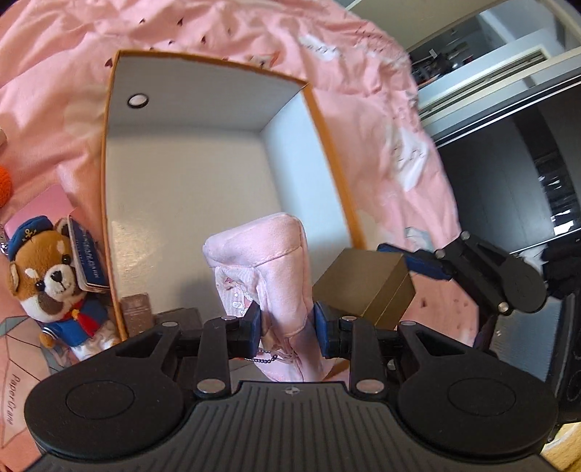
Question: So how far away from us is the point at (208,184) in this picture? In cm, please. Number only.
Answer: 30

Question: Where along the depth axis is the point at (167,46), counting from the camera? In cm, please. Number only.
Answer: 28

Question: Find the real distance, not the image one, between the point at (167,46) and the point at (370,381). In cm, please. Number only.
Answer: 43

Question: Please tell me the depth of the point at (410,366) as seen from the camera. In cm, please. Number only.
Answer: 7

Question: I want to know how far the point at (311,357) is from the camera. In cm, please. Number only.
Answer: 14

